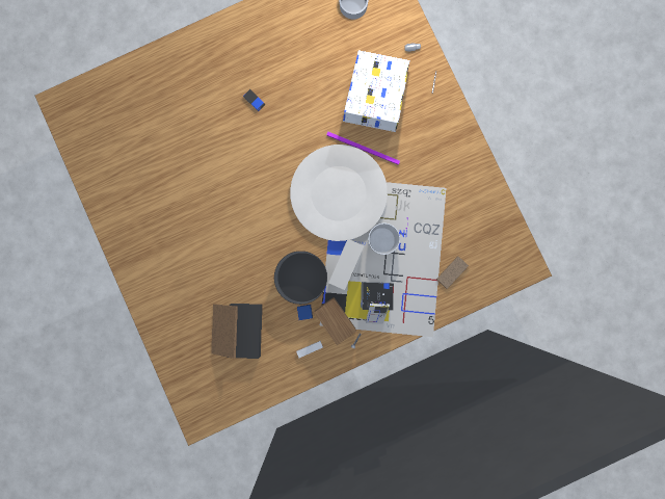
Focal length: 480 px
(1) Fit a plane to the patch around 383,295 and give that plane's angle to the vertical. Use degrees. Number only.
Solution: 90
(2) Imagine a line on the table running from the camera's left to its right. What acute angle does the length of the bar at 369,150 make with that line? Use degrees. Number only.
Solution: 23
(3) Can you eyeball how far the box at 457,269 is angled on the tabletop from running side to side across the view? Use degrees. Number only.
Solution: 47
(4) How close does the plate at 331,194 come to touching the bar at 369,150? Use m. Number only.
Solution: 0.01
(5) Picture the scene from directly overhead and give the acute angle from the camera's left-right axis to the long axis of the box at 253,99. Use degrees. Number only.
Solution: 45
